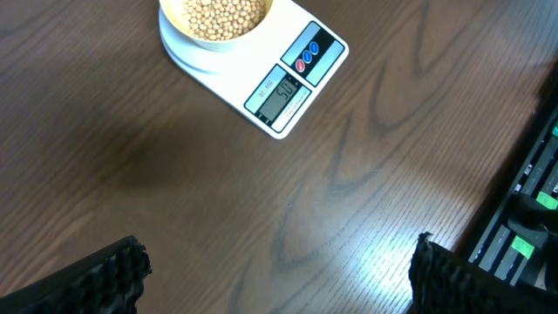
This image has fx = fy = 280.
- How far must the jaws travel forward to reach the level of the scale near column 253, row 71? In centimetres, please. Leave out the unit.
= 28.0
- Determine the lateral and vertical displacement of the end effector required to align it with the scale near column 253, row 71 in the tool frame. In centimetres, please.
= 3.5 to the left, 1.6 up
